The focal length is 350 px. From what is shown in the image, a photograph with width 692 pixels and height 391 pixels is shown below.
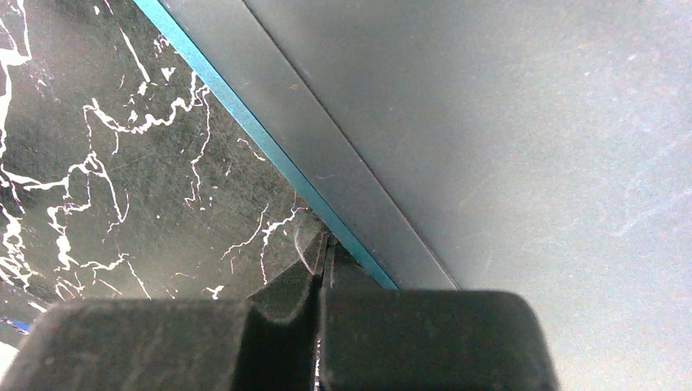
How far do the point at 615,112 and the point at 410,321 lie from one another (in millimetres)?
59

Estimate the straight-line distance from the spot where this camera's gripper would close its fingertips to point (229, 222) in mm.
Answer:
51

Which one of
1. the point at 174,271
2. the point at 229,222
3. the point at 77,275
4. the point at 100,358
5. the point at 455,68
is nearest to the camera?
the point at 100,358

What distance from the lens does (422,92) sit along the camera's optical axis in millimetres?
69

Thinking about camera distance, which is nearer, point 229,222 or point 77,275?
point 229,222

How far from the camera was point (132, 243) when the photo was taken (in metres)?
0.195

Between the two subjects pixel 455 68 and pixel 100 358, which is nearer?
pixel 100 358

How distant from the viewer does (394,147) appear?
77 millimetres

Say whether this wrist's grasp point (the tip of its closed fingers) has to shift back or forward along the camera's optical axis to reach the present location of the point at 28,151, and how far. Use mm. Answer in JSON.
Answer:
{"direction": "forward", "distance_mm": 24}

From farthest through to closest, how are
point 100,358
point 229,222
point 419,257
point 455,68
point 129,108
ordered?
1. point 229,222
2. point 129,108
3. point 419,257
4. point 455,68
5. point 100,358

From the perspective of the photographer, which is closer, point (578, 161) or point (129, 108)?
point (578, 161)

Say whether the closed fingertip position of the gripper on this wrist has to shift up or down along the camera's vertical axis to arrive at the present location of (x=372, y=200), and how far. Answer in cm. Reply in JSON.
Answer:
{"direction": "up", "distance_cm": 1.7}

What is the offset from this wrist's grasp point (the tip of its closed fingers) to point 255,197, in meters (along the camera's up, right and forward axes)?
(0.018, -0.032, 0.005)

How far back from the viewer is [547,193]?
74mm

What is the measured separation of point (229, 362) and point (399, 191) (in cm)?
5.8

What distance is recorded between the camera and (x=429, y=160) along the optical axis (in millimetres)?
77

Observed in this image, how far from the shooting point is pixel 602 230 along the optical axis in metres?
0.076

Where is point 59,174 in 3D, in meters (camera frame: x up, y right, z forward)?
(0.012, -0.146, 0.178)

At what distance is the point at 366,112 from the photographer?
2.92 inches

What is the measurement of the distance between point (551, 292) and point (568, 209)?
0.083ft

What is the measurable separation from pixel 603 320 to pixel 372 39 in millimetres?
90

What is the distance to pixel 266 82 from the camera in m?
0.076

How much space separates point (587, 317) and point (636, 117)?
0.177ft

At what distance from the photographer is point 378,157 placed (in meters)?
0.079

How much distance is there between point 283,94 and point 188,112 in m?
0.079

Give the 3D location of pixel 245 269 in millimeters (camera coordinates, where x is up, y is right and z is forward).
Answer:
(-37, -53, 185)

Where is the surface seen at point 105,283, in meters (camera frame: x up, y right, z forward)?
(-0.054, -0.156, 0.227)
